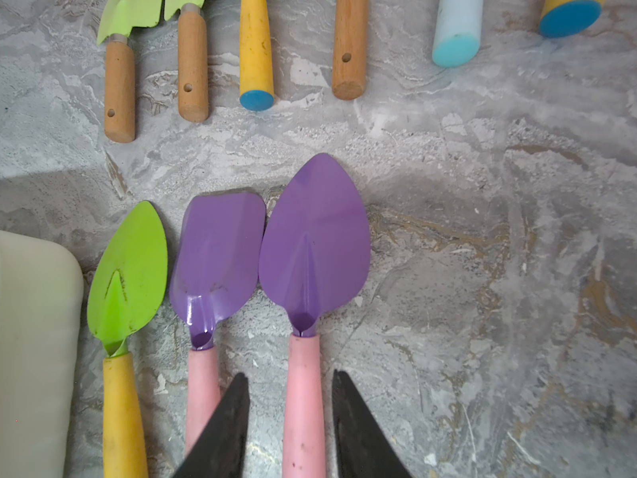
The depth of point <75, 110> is 0.25 m.
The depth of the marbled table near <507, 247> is 0.17 m.
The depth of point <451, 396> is 0.16 m.
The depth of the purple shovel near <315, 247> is 0.16 m.
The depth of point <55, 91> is 0.25 m.
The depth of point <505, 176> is 0.17 m.
